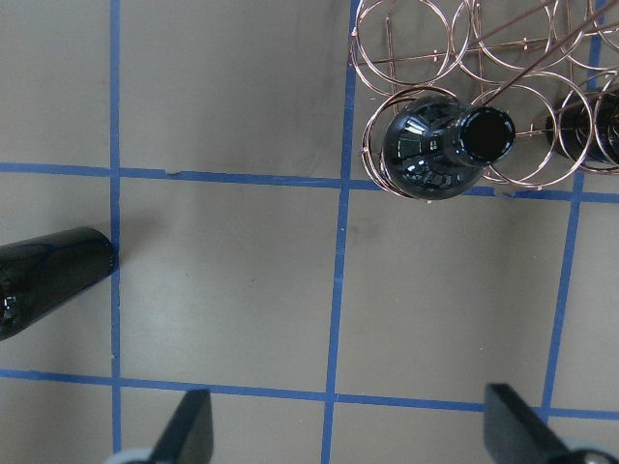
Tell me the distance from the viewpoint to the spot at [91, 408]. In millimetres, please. 515
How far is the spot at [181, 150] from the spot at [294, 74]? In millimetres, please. 141
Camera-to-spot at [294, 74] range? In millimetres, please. 451
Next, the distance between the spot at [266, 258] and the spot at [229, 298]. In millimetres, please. 61
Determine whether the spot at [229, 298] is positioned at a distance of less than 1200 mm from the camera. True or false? true
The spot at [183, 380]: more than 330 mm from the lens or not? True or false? true
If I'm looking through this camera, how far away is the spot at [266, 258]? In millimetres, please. 480
